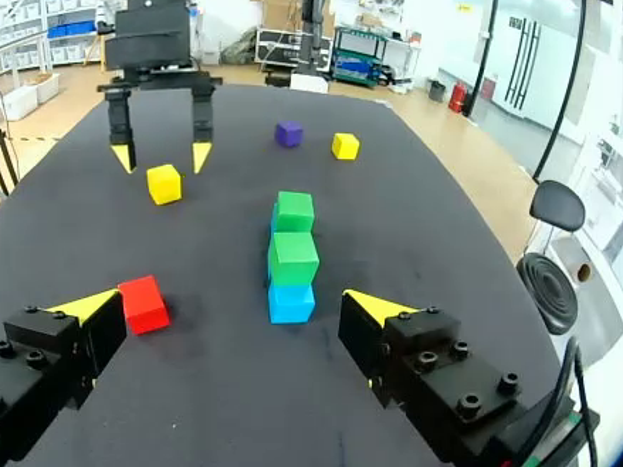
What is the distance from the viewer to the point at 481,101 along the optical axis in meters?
3.604

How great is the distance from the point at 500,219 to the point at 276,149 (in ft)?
6.839

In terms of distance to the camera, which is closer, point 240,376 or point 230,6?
point 240,376

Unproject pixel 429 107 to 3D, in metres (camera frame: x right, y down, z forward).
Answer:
(1.661, -1.591, 3.570)

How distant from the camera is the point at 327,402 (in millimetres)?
194

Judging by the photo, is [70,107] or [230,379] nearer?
[230,379]

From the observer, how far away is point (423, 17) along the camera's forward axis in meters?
3.526

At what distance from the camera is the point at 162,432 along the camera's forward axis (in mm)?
147

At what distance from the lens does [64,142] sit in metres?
0.336

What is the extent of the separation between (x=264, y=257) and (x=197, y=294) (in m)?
0.073

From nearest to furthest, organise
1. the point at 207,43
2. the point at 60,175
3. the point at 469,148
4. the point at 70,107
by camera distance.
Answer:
1. the point at 60,175
2. the point at 70,107
3. the point at 469,148
4. the point at 207,43

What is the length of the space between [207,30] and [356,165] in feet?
12.982

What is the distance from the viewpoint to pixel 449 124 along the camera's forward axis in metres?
3.225

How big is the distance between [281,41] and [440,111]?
2269mm

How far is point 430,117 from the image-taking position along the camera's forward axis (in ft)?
10.580

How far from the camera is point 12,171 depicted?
34.68 inches

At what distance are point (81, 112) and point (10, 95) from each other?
91.5 cm

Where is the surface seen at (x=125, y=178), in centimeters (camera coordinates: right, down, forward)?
(-22.7, -6.4, 31.4)

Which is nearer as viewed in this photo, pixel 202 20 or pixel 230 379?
pixel 230 379

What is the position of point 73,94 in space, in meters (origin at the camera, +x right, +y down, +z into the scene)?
(-2.384, -1.385, 2.095)

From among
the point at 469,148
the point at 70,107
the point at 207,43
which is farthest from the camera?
the point at 207,43

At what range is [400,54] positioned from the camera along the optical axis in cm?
380.2

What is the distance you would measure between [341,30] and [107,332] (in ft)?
13.689
